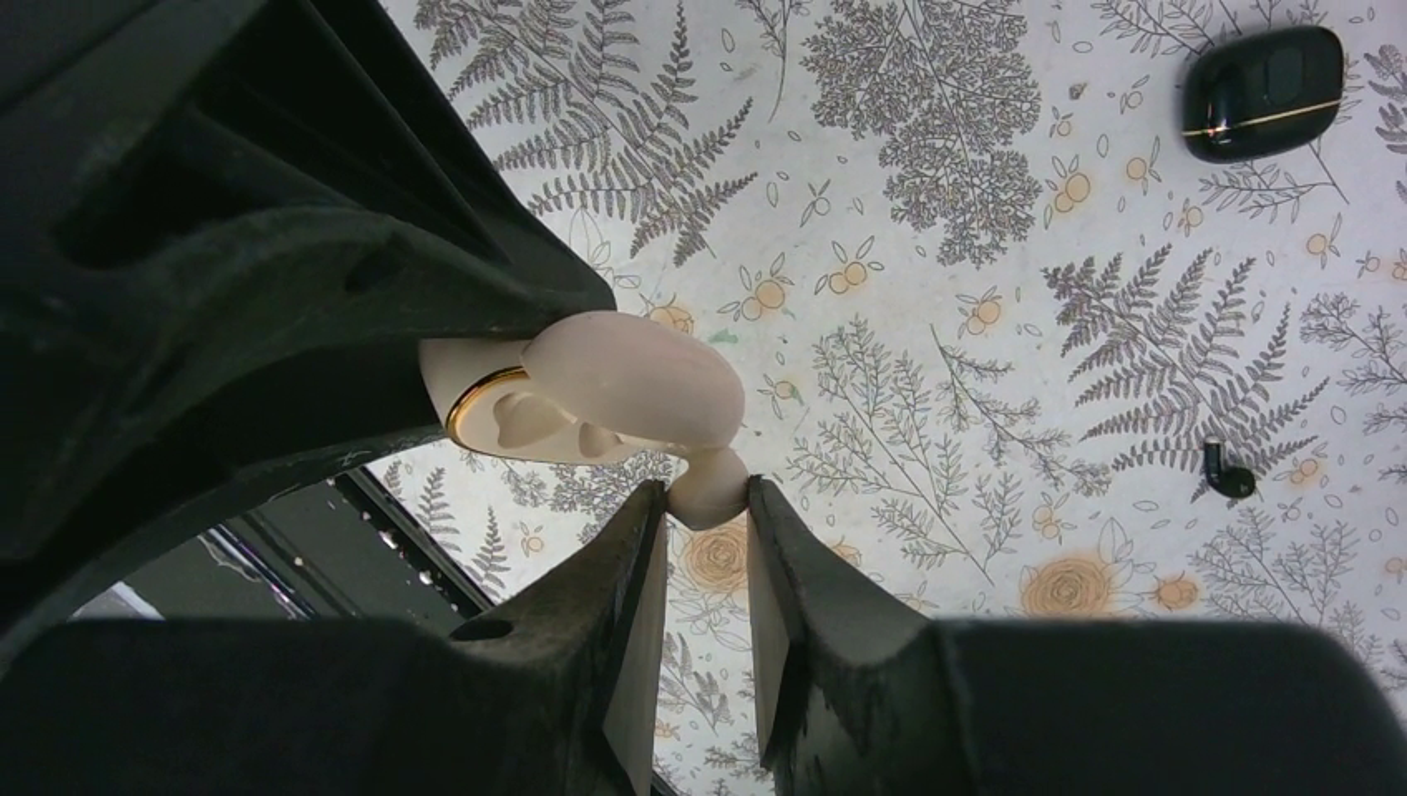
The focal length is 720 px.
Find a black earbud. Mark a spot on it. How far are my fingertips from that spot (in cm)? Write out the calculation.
Where the fingertips would meet: at (706, 494), depth: about 14.9 cm
Black earbud: at (1233, 481), depth: about 32.6 cm
Forward = object depth - fingertip depth = 32.6 - 14.9 = 17.7 cm
Right of the fingertips: about 24.1 cm
Down from the fingertips: about 1.6 cm
Straight-line distance = sqrt(forward^2 + right^2 + down^2) = sqrt(17.7^2 + 24.1^2 + 1.6^2) = 29.9 cm
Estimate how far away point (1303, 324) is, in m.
0.311
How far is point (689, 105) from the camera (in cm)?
28.0
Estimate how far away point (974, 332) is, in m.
0.311
